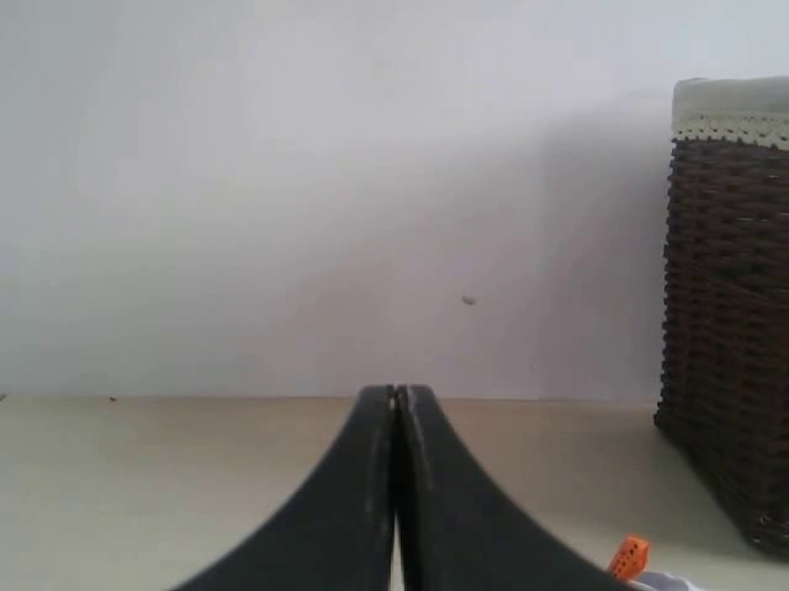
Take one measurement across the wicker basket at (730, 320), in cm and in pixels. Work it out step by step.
Real span ≈ 36.0 cm
Edge pixels: (721, 80), (721, 504)
Apparent span = 504 − 80 = 424 px
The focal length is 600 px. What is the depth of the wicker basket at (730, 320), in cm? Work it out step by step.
Distance = focal length × real span / apparent span = 600 × 36.0 / 424 = 50.9 cm
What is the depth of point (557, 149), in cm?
64.2
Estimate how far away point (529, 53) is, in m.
0.616
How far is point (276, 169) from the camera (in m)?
0.646
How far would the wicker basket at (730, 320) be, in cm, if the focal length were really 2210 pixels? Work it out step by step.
Distance = focal length × real span / apparent span = 2210 × 36.0 / 424 = 187.6 cm
